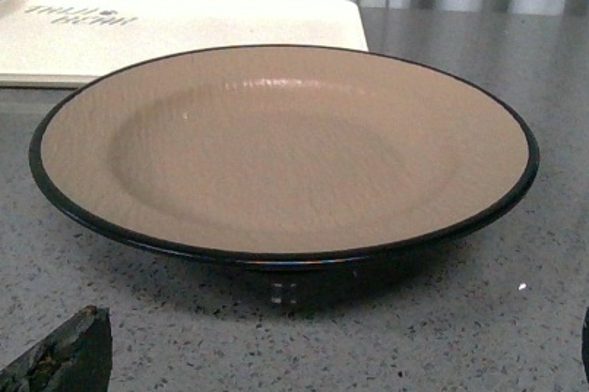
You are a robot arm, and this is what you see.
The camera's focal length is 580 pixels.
Is the round plate located at <255, 157> still farther away than 3.5 inches along the line the tool tip is pointing?
Answer: yep
Sideways distance, fingertips to the round plate located at <255, 157>? A rough figure will do.
Answer: left 1 inch
